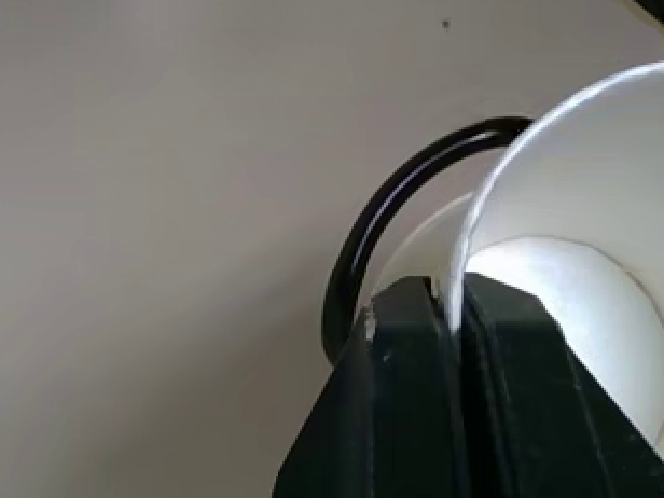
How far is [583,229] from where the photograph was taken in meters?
0.146

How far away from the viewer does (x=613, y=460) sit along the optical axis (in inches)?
2.55

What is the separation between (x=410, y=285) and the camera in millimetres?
89

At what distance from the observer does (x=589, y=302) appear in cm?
15.1

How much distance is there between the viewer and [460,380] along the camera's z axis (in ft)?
0.235
